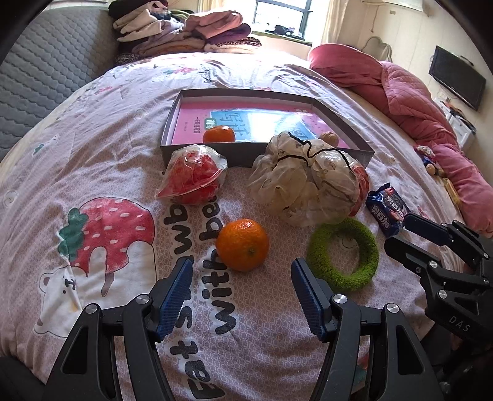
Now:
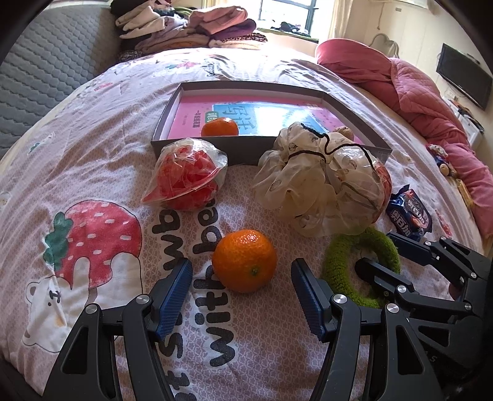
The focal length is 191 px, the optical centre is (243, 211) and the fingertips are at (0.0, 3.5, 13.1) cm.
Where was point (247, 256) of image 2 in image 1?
[245, 238]
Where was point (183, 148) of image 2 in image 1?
[191, 153]
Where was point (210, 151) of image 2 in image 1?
[213, 156]
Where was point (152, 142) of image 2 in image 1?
[161, 146]
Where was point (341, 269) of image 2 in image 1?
[321, 250]
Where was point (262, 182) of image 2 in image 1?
[255, 181]
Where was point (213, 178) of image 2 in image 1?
[217, 178]
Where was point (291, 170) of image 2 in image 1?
[279, 171]
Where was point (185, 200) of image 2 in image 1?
[194, 195]
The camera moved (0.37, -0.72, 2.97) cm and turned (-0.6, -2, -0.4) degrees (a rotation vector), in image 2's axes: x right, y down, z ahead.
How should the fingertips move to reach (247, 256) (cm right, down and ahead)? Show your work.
Same point in image 1: (245, 238)
Lens distortion: small
Without the rotation = (245, 238) rotated by (0.6, 2, 0.4) degrees = (251, 236)
Disparity in y = 236 - 256 = -20 px
Pixels from centre = 236 - 211 = 25 px
Depth = (focal length * move down - pixels from centre * move ahead) / disparity = (191 * (-0.72) - 25 * 2.97) / (-20) = (-137.52 - 74.25) / (-20) = -211.77 / (-20) = 10.6 cm
Right of the camera = (x - centre x) * depth / focal length = (247 - 243) * 10.6 / 191 = 0.2 cm
Down from the camera = (y - centre y) * depth / focal length = (256 - 211) * 10.6 / 191 = 2.5 cm
From the fingertips = (right, down, depth) - fingertips = (0.2, 2.5, 10.6) - (0.0, 3.5, 13.1) = (0.2, -1.0, -2.5) cm
Would the fingertips close on that exact spot? maybe
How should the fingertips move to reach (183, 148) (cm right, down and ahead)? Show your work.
Same point in image 1: (191, 153)
Lens distortion: too large to triangulate
Estimated depth ~ 12.0 cm
Right of the camera ~ -4.1 cm
Down from the camera ~ -4.3 cm
From the fingertips = (right, down, depth) - fingertips = (-4.1, -4.3, 12.0) - (0.0, 3.5, 13.1) = (-4.1, -7.8, -1.1) cm
Would the fingertips close on that exact spot? no
